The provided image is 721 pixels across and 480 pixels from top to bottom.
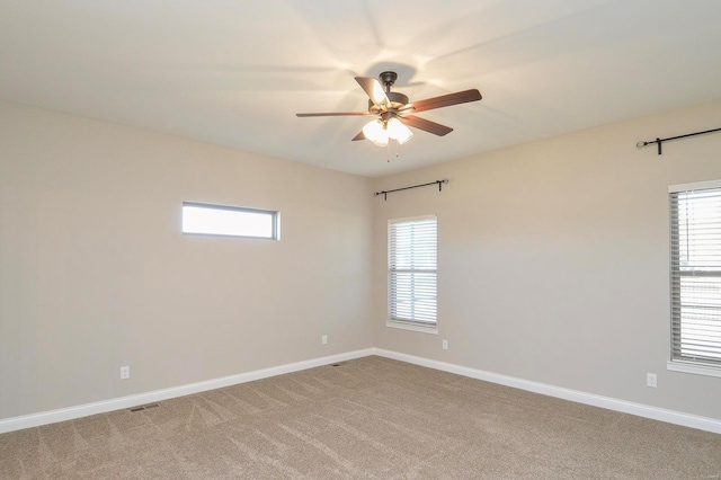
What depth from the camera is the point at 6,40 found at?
2.52 meters

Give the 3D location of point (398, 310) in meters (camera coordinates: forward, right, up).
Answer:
(6.13, 0.57, -1.07)

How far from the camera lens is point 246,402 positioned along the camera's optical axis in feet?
13.4

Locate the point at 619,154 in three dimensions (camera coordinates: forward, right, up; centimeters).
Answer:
(397, 254, 83)

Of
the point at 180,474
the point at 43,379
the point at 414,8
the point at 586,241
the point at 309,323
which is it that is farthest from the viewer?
the point at 309,323

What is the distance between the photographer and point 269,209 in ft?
17.1

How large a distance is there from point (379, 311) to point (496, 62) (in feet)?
14.1

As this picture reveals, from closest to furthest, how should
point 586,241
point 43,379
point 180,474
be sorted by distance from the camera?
1. point 180,474
2. point 43,379
3. point 586,241

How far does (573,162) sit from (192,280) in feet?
14.2

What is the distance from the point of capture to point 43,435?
329cm

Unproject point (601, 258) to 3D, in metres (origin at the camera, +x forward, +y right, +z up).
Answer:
(4.08, 2.43, -0.19)

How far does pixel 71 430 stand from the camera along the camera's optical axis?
3383 millimetres

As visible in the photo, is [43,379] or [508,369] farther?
[508,369]

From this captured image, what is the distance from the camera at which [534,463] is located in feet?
9.34

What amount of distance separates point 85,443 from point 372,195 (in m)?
4.70

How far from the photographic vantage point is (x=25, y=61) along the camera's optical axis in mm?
2793

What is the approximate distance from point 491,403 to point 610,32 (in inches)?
132

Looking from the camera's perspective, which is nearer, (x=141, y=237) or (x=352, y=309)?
(x=141, y=237)

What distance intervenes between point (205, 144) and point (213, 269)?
1440 mm

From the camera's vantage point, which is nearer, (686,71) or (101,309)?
(686,71)

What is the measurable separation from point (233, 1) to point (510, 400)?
13.8ft

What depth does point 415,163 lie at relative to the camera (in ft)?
18.4

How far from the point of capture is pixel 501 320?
4836 millimetres
